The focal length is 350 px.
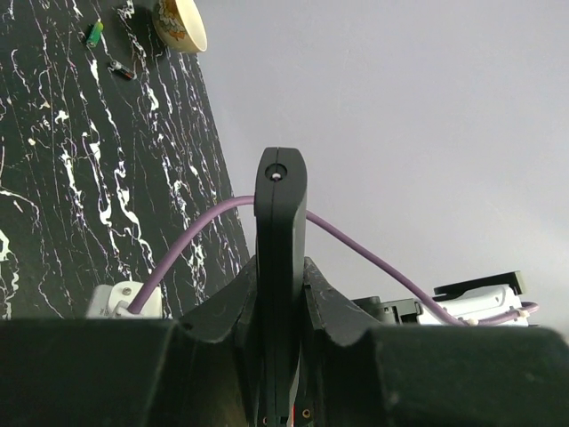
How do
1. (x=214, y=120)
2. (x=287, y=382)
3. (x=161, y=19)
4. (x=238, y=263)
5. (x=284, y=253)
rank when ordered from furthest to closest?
(x=214, y=120) > (x=238, y=263) > (x=161, y=19) > (x=287, y=382) > (x=284, y=253)

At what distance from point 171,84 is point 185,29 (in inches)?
3.69

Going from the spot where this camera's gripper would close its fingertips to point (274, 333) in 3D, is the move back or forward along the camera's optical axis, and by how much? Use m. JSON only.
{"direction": "back", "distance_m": 0.047}

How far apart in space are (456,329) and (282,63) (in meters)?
0.866

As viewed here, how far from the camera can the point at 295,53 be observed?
2.650ft

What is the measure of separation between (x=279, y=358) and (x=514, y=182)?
0.837m

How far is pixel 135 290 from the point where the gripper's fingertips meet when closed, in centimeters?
14.2

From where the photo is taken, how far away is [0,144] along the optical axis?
0.915ft

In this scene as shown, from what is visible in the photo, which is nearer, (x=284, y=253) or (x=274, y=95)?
(x=284, y=253)

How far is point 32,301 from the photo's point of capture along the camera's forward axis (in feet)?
0.901

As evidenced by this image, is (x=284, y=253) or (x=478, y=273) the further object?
(x=478, y=273)

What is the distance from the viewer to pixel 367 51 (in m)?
0.781

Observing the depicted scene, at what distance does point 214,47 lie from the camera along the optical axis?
0.838m

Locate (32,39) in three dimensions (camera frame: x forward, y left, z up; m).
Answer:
(0.334, 0.247, 0.173)

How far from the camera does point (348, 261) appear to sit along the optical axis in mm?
846

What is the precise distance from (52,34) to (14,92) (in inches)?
4.05

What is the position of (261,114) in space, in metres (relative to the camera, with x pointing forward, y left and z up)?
(0.837, 0.058, 0.248)

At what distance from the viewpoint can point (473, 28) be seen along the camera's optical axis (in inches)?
28.99

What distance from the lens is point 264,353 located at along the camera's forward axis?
107 mm

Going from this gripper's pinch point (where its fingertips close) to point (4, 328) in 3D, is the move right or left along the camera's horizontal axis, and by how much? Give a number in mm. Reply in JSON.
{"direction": "left", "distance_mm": 26}

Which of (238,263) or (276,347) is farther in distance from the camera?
(238,263)

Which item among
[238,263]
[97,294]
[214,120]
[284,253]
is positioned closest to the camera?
[284,253]

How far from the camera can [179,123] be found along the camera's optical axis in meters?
0.612

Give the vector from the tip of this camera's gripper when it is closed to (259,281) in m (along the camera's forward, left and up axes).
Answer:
(-0.054, 0.005, 0.002)

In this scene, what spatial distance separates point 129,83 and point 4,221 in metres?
0.290

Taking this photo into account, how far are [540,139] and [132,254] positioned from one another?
0.829 metres

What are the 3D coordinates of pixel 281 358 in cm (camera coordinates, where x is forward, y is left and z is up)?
(10.8, 0.1, -4.4)
